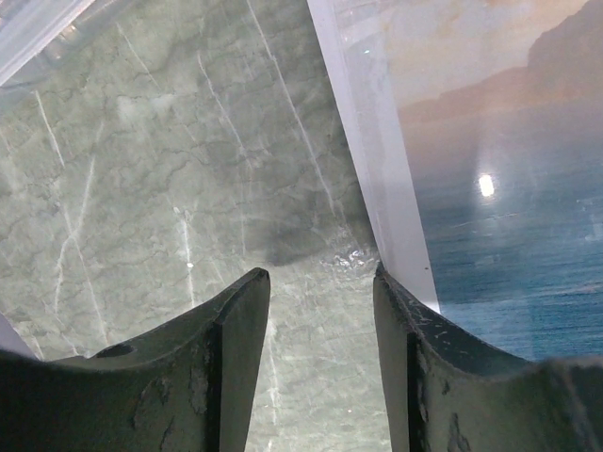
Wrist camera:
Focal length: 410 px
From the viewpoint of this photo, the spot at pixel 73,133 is 15.6cm away.
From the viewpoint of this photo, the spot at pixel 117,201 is 16.6cm away.
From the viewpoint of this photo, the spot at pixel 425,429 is 6.7cm away.
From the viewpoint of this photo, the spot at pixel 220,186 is 15.0cm away.
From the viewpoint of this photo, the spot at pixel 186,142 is 14.5cm away.
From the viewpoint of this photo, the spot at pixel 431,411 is 6.3cm away.
